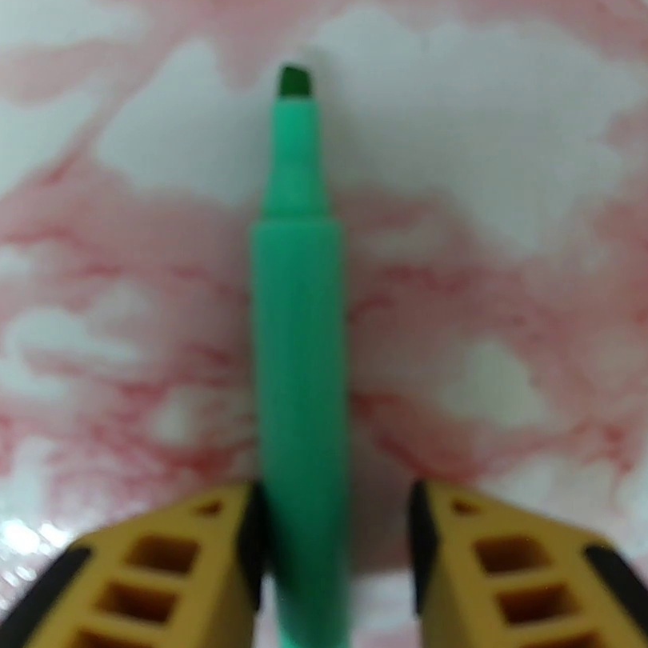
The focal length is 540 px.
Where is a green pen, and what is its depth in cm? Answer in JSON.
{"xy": [294, 238], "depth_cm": 8.0}
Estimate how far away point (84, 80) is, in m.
0.089
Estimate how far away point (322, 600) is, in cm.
8.1
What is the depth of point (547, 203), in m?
0.096
